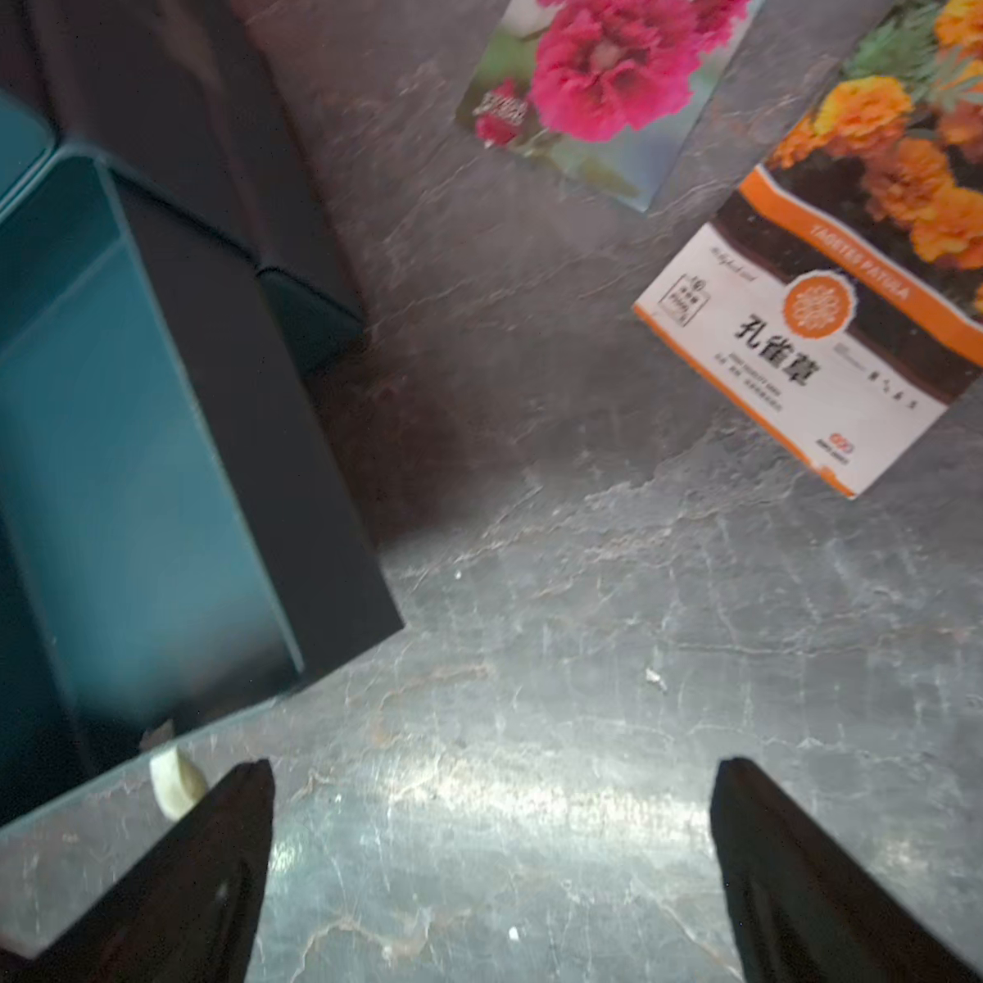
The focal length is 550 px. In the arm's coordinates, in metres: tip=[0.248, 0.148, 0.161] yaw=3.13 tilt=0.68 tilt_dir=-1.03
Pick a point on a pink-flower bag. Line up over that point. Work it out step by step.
Pink-flower bag: at (601, 75)
Spot straight below the gripper: (625, 646)
Gap right in the image ~ -0.005 m
Gap up in the image ~ 0.238 m
Image right, in the arm's axes = (cos(yaw), sin(yaw)) = (cos(3.13), sin(3.13)) = (-1.000, 0.012)
Image up, in the arm's axes = (-sin(yaw), cos(yaw)) = (-0.012, -1.000)
Move = gap right * image right + gap up * image up = -0.005 * (-1.000, 0.012) + 0.238 * (-0.012, -1.000) = (0.002, -0.238) m
Target = tip + move = (0.248, 0.148) + (0.002, -0.238) = (0.250, -0.090) m
Distance to move = sqrt(0.002**2 + (-0.238)**2) = 0.238 m
Lined up before moving (within 0.02 m)? 0.238 >= 0.02, so no
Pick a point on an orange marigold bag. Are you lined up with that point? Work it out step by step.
Orange marigold bag: at (900, 255)
Spot straight below the gripper: (625, 646)
Gap right in the image ~ 0.103 m
Gap up in the image ~ 0.141 m
Image right, in the arm's axes = (cos(yaw), sin(yaw)) = (cos(3.13), sin(3.13)) = (-1.000, 0.012)
Image up, in the arm's axes = (-sin(yaw), cos(yaw)) = (-0.012, -1.000)
Move = gap right * image right + gap up * image up = 0.103 * (-1.000, 0.012) + 0.141 * (-0.012, -1.000) = (-0.105, -0.140) m
Target = tip + move = (0.248, 0.148) + (-0.105, -0.140) = (0.143, 0.008) m
Distance to move = sqrt((-0.105)**2 + (-0.140)**2) = 0.175 m
Lined up (within 0.02 m)? 0.175 >= 0.02, so no
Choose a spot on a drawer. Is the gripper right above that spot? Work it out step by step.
Drawer: at (73, 477)
Spot straight below the gripper: (625, 646)
Gap right in the image ~ -0.228 m
Gap up in the image ~ 0.065 m
Image right, in the arm's axes = (cos(yaw), sin(yaw)) = (cos(3.13), sin(3.13)) = (-1.000, 0.012)
Image up, in the arm's axes = (-sin(yaw), cos(yaw)) = (-0.012, -1.000)
Move = gap right * image right + gap up * image up = -0.228 * (-1.000, 0.012) + 0.065 * (-0.012, -1.000) = (0.227, -0.068) m
Target = tip + move = (0.248, 0.148) + (0.227, -0.068) = (0.475, 0.080) m
Distance to move = sqrt(0.227**2 + (-0.068)**2) = 0.237 m
Lined up (within 0.02 m)? 0.237 >= 0.02, so no
